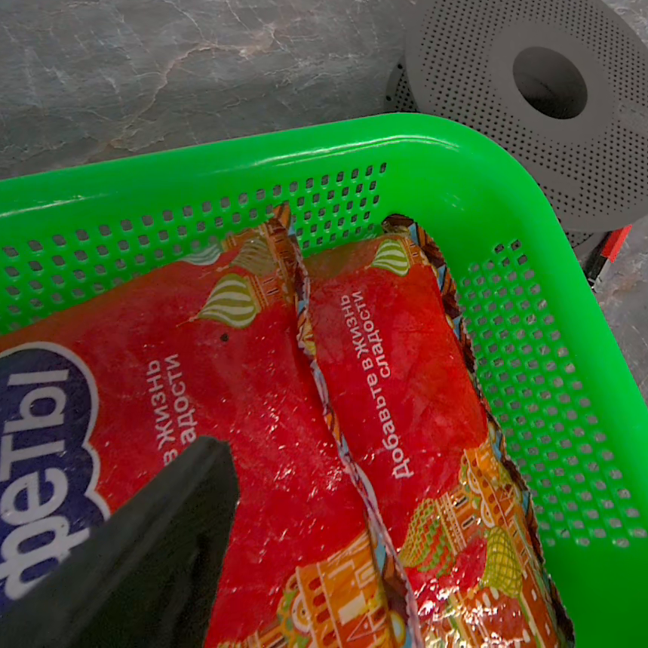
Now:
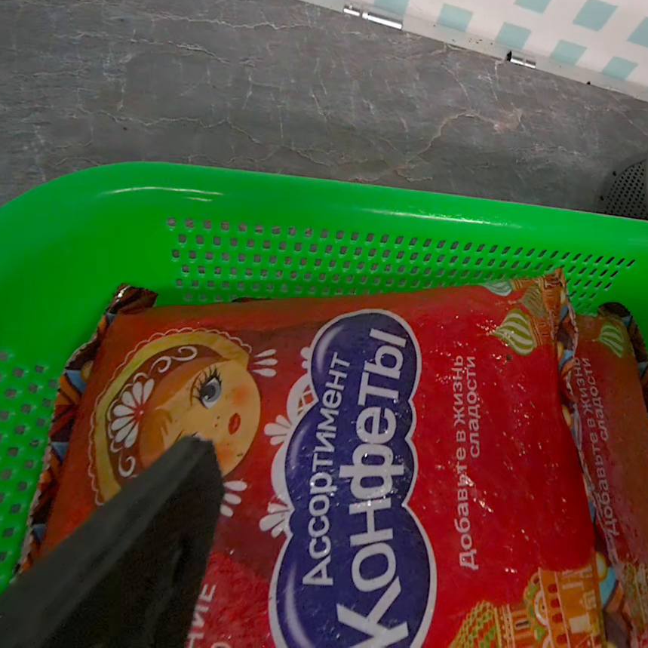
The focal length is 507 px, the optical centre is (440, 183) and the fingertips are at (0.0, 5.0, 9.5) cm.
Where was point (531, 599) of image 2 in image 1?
[287, 610]
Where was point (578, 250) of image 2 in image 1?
[306, 175]
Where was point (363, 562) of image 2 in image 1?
out of view
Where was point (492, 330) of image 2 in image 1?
[196, 313]
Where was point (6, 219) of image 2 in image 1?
out of view
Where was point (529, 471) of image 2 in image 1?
[274, 458]
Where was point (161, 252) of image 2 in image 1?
out of view
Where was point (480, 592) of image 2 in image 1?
[217, 634]
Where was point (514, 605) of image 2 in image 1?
[265, 627]
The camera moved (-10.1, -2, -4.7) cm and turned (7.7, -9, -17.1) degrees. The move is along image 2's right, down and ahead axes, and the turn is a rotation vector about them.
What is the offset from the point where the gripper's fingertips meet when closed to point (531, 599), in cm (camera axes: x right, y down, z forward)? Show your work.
In image 1: (287, 610)
Lens distortion: small
Without the rotation = (287, 610) rotated by (-7.7, 9, 17.1) degrees = (221, 651)
Shift in x = 221 - 531 = -310 px
Pixels from centre = 221 - 440 = -219 px
Depth = (focal length × move right - pixels from centre × move ahead) / shift = (507 × (-10.1) - (-219) × (-4.7)) / (-310) = (-5120.7 - 1029.3) / (-310) = -6150 / (-310) = 19.8 cm
Right of the camera ≈ 3.5 cm
Down from the camera ≈ 15.3 cm
From the fingertips = (right, down, depth) - fingertips = (3.5, 15.3, 19.8) - (0.0, 5.0, 9.5) = (3.5, 10.3, 10.3) cm
Is that point where the fingertips would close? no
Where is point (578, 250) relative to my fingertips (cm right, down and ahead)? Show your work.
In image 1: (306, 175)
Lens distortion: small
Without the rotation = (306, 175) rotated by (-7.7, 9, 17.1) degrees = (385, 215)
Shift in x = 385 - 578 = -193 px
Pixels from centre = 385 - 440 = -55 px
Depth = (focal length × move right - pixels from centre × move ahead) / shift = (507 × (-10.1) - (-55) × (-4.7)) / (-193) = (-5120.7 - 258.5) / (-193) = -5379.2 / (-193) = 27.9 cm
Right of the camera ≈ 7.6 cm
Down from the camera ≈ 3.5 cm
From the fingertips = (right, down, depth) - fingertips = (7.6, 3.5, 27.9) - (0.0, 5.0, 9.5) = (7.6, -1.5, 18.4) cm
Is that point where the fingertips would close? no
